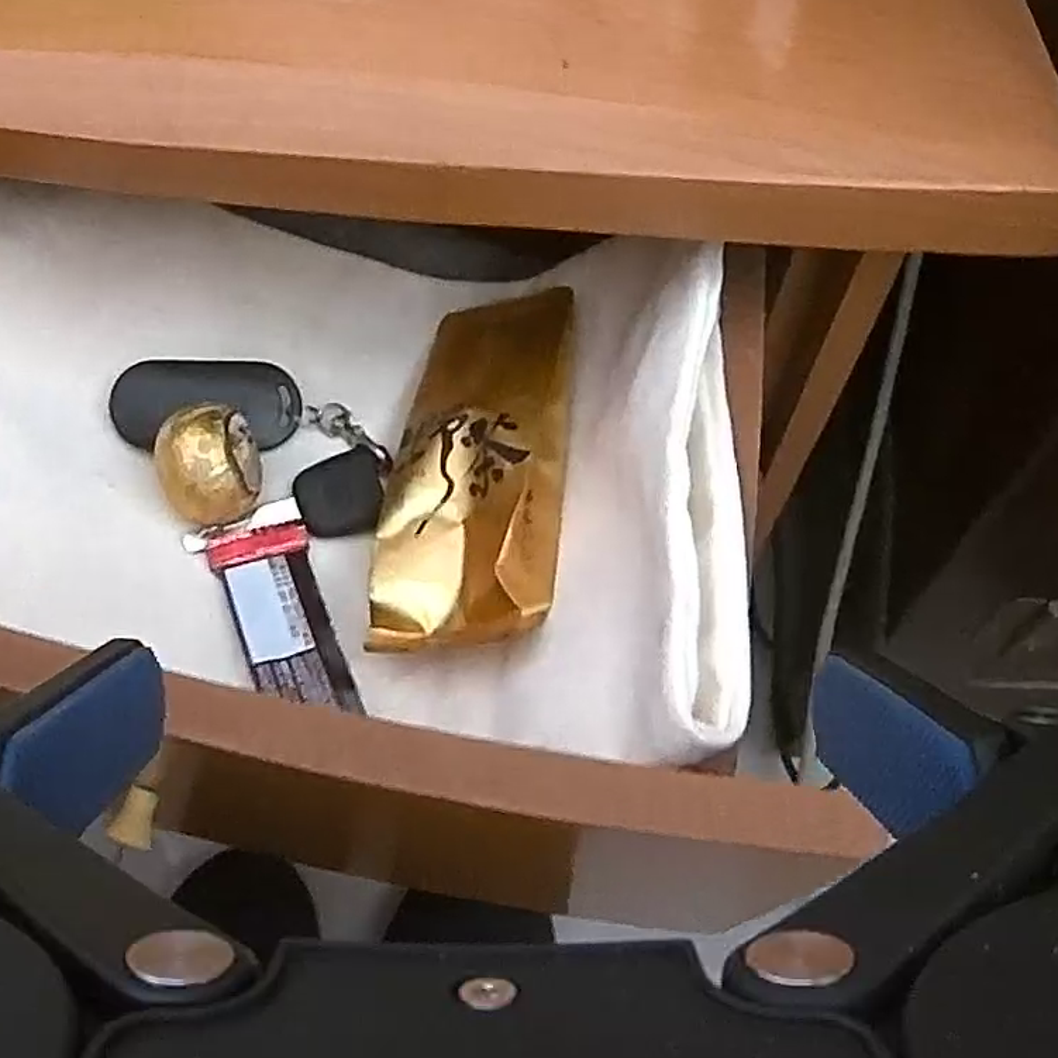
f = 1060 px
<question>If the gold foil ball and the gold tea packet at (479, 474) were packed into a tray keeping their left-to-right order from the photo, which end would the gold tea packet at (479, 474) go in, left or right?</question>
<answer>right</answer>
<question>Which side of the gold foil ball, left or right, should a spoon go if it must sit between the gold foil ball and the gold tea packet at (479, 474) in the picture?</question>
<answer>right</answer>
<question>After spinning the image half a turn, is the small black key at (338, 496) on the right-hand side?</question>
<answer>yes</answer>
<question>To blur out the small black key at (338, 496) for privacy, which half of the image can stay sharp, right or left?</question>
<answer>right</answer>
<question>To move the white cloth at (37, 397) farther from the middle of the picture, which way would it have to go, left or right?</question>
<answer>left</answer>
